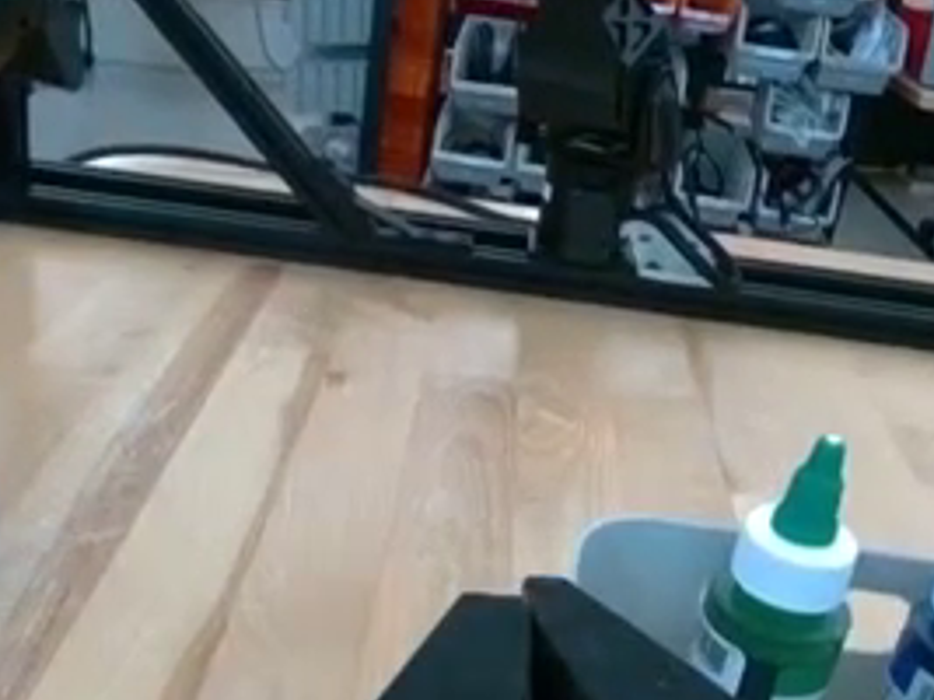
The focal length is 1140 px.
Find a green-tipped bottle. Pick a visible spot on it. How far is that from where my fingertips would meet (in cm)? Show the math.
Where the fingertips would meet: at (520, 618), depth ≈ 10.9 cm
Green-tipped bottle: at (774, 607), depth ≈ 26.9 cm
Forward = object depth - fingertip depth = 26.9 - 10.9 = 16.0 cm
Right of the fingertips ≈ 7.6 cm
Down from the fingertips ≈ 2.5 cm
Total distance = sqrt(forward^2 + right^2 + down^2) = sqrt(16.0^2 + 7.6^2 + 2.5^2) = 17.9 cm
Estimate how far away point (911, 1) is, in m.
2.070
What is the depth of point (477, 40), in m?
2.252
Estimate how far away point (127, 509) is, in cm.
43.0
